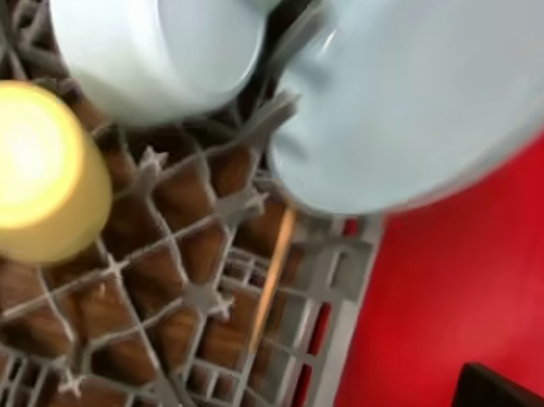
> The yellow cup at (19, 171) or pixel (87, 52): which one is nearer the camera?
The nearer one is the yellow cup at (19, 171).
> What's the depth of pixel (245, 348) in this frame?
It's about 12.5 inches away.
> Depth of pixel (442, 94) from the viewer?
It's 9.5 inches away.
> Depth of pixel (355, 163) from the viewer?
Roughly 10.7 inches.
